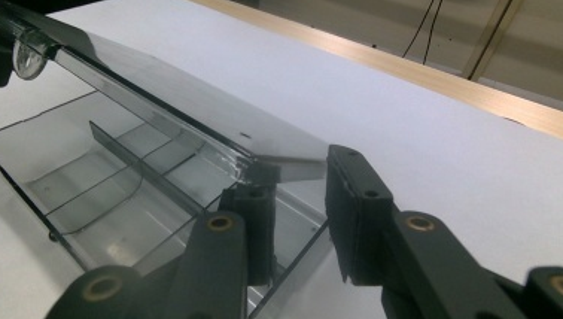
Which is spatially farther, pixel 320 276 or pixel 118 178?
pixel 118 178

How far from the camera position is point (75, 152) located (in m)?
0.224

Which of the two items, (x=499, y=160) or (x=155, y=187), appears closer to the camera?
(x=155, y=187)

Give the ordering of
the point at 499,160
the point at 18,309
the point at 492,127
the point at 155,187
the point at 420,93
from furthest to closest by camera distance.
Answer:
the point at 420,93 → the point at 492,127 → the point at 499,160 → the point at 155,187 → the point at 18,309

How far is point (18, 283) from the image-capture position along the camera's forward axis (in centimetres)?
16.2

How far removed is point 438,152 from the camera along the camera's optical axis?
268mm

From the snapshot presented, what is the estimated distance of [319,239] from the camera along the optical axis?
0.196 metres

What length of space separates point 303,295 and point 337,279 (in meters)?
0.022

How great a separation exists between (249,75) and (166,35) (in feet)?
0.472

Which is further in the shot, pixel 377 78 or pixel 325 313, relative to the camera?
pixel 377 78

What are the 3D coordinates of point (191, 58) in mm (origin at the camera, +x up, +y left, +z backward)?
(112, 100, -354)

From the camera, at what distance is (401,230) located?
67 mm

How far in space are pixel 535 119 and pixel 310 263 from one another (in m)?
0.331

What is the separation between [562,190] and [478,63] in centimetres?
127.4

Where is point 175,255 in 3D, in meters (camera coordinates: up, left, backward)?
(-0.054, 0.059, -0.180)

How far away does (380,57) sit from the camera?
1.460 ft

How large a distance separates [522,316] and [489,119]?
0.314 metres

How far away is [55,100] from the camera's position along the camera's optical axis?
0.279 meters

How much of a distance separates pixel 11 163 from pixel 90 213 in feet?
0.187

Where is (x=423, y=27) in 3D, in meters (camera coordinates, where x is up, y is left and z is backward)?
(0.546, -0.588, -1.341)

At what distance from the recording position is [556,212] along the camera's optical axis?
0.760 feet

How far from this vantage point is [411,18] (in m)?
1.344

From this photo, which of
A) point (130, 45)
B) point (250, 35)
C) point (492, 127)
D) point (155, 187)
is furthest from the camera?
point (250, 35)
